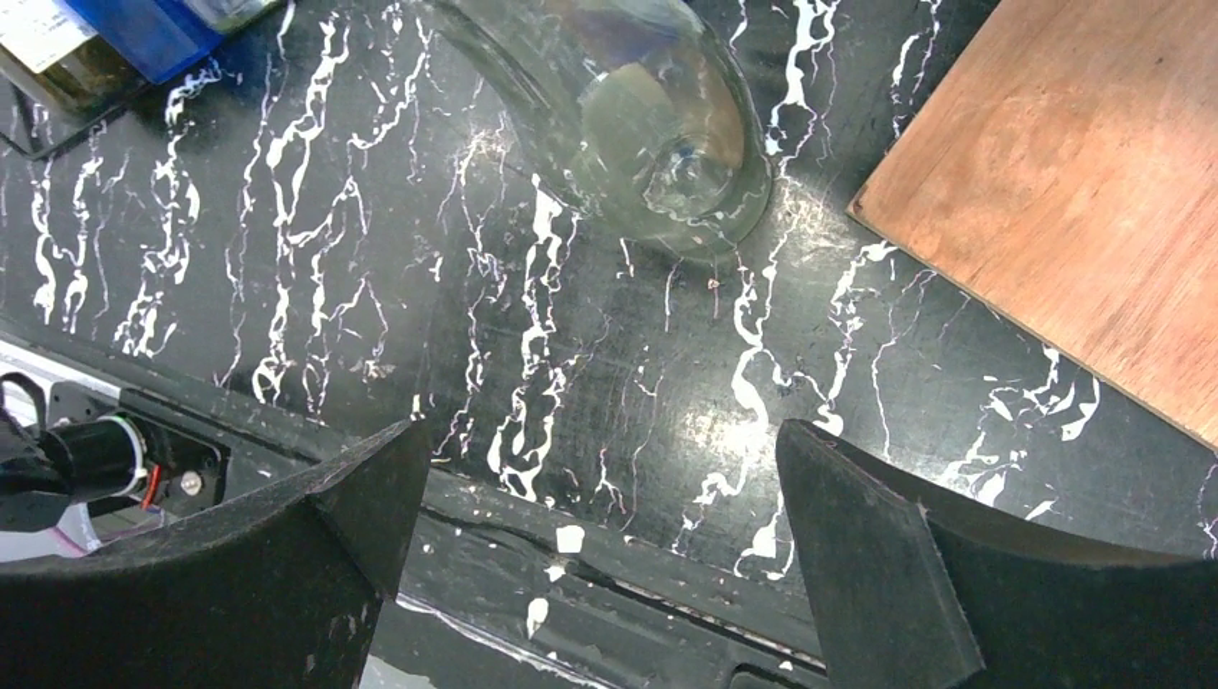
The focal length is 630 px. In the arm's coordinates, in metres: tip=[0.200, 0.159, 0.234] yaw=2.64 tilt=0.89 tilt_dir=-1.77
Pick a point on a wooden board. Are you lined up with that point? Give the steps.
Wooden board: pixel (1042, 187)
Going straight down, the gripper lands at: (732, 368)
Error right in the image ~ 0.148 m
Error up in the image ~ 0.090 m
Image right, in the arm's axes = (cos(yaw), sin(yaw)) = (cos(2.64), sin(2.64)) = (-0.877, 0.481)
Image up, in the arm's axes = (-sin(yaw), cos(yaw)) = (-0.481, -0.877)
Move = error right * image right + error up * image up = 0.148 * (-0.877, 0.481) + 0.090 * (-0.481, -0.877) = (-0.173, -0.008) m
New position = tip + move = (0.200, 0.159) + (-0.173, -0.008) = (0.027, 0.151) m
Distance to move = sqrt((-0.173)**2 + (-0.008)**2) = 0.173 m
Lined up (within 0.02 m)? 0.173 >= 0.02, so no
